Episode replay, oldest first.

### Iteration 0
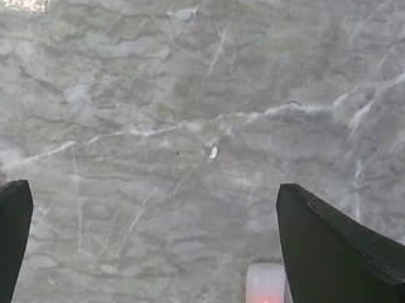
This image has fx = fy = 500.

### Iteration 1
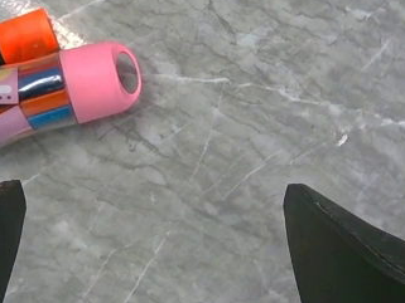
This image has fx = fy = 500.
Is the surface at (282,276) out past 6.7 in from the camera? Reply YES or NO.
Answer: YES
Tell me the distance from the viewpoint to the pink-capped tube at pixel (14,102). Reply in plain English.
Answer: The pink-capped tube at pixel (14,102) sits about 10.1 in away.
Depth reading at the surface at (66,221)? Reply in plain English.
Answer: Depth: 11.7 in.
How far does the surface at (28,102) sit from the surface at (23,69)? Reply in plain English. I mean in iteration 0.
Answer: About 0.8 in, straight-line.
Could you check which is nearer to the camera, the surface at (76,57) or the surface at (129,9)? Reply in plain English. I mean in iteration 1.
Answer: It looks like the surface at (76,57) is nearer.
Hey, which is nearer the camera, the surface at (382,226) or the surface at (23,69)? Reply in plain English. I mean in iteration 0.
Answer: The surface at (23,69) is the nearer one.
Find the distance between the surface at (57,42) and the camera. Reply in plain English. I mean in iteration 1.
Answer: Around 11.6 in.
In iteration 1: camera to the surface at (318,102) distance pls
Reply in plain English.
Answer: Approximately 12.7 in.
